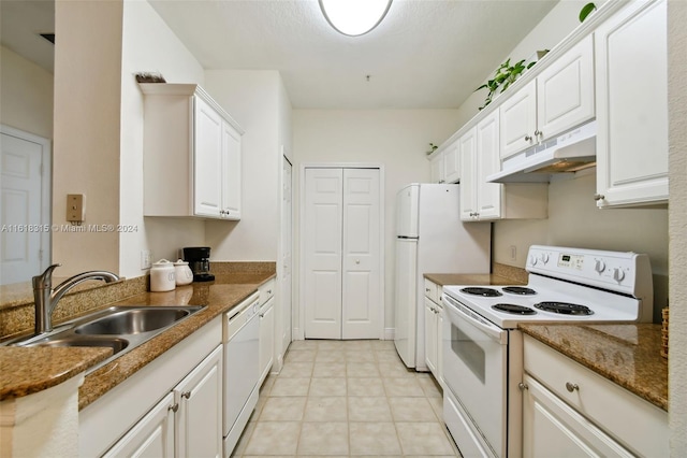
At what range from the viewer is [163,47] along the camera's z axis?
6.84 feet

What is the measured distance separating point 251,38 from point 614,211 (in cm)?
260

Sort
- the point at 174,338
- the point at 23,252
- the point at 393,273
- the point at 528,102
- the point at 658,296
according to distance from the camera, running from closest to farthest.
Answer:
the point at 174,338 → the point at 658,296 → the point at 528,102 → the point at 23,252 → the point at 393,273

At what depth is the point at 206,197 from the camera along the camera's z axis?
206cm

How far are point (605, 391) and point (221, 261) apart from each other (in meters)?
2.62

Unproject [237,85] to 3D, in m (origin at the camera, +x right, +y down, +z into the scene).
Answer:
(-0.97, -1.31, 2.72)

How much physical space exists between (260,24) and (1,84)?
1.94 meters

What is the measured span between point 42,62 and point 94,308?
2.24 meters

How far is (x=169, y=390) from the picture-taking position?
41.5 inches

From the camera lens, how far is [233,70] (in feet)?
8.91

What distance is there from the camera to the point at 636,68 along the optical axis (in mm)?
1069

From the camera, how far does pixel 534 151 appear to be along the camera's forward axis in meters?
1.71

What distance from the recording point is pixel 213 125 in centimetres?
214

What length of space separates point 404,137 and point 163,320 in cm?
306

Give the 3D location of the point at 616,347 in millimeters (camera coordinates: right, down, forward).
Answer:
(921, 400, 1003)

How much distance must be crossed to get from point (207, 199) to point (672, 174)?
2185mm

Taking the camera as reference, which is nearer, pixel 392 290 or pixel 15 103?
pixel 15 103

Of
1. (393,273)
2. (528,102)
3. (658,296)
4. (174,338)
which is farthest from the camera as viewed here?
(393,273)

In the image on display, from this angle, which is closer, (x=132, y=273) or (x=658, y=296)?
(x=658, y=296)

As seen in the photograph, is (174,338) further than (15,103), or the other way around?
(15,103)

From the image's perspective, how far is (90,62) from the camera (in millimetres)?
1668

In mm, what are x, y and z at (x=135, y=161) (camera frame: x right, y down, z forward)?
(-1270, -410, 1819)

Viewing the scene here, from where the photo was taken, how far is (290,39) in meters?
2.27
